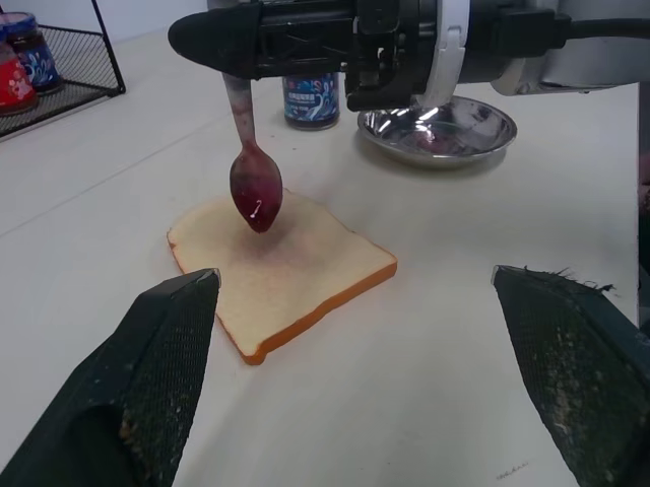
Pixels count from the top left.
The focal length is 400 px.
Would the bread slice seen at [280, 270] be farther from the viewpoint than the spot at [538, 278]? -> Yes
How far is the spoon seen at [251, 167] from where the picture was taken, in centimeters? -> About 21.1cm
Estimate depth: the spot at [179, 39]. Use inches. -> About 6.6in
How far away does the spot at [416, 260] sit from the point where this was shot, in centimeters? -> About 25.9cm
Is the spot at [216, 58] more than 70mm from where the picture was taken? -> Yes
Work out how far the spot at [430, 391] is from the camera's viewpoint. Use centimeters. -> About 18.8cm
